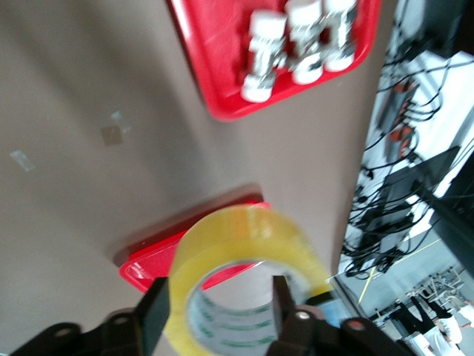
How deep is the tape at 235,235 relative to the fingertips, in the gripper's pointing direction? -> 11 mm
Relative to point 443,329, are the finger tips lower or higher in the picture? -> higher
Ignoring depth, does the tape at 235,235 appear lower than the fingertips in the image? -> no
